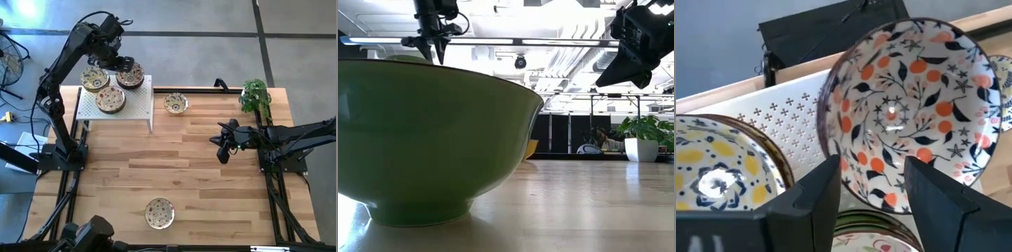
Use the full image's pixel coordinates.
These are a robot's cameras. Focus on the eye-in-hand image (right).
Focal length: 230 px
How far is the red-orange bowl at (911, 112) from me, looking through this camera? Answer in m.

~0.183 metres

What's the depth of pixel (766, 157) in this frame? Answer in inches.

~5.9 inches

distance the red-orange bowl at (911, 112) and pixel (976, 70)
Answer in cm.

~5.6 centimetres

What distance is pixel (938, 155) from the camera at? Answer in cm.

~17.4 centimetres

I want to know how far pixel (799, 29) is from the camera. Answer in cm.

~68.2 centimetres

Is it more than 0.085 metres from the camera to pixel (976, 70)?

Yes

